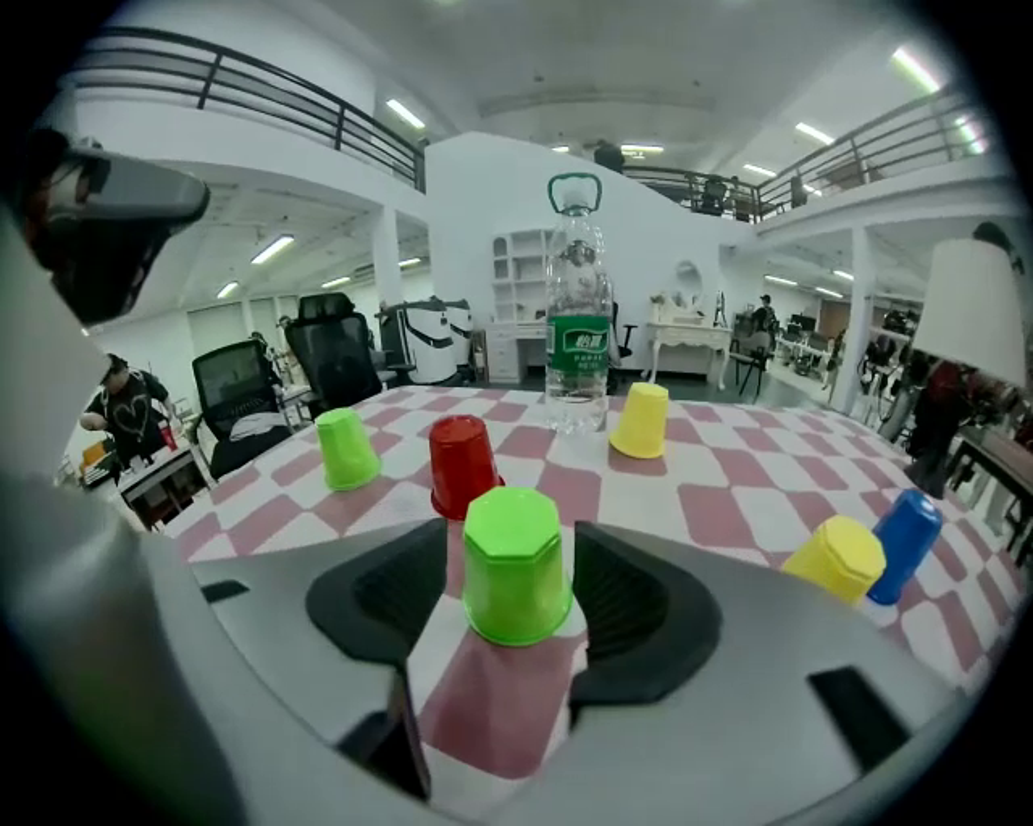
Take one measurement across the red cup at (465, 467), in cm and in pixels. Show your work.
Real size: about 5.3 cm
Endpoints: (431, 469), (494, 466)
Apparent size = sqrt((494 - 431)^2 + (469 - 466)^2) = 63 px
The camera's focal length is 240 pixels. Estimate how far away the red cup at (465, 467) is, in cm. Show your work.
Distance = focal length * real size / apparent size = 240 * 5.3 / 63 = 20.2 cm
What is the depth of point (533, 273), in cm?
290.8
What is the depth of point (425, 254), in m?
4.722
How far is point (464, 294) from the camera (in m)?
3.236
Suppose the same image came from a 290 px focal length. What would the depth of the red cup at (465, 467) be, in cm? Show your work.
Distance = focal length * real size / apparent size = 290 * 5.3 / 63 = 24.4 cm
